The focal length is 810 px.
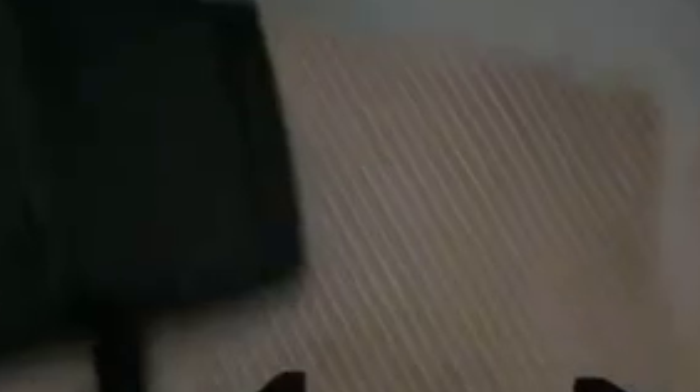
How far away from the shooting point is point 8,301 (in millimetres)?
175

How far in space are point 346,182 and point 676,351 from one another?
84mm

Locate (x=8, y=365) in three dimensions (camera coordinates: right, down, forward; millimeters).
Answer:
(-76, 38, 176)

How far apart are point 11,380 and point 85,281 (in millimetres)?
28

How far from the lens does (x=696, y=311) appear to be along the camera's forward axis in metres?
0.18

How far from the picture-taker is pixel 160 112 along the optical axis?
189 mm

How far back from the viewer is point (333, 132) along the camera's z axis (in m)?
0.19

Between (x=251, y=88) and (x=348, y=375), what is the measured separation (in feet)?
0.23

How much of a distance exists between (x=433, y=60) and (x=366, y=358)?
7.3 centimetres

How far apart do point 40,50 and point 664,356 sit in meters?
0.16

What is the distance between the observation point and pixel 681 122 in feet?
0.63

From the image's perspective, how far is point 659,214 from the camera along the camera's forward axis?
18.5 cm

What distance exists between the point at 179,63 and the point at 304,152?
0.04m

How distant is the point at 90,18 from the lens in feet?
0.64

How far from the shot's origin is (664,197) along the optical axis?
0.19 meters

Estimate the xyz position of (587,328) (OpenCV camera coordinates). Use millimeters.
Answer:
(53, 30, 177)

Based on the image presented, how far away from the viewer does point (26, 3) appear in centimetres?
19.4

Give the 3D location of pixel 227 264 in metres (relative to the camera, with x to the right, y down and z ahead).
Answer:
(-0.027, 0.015, 0.179)
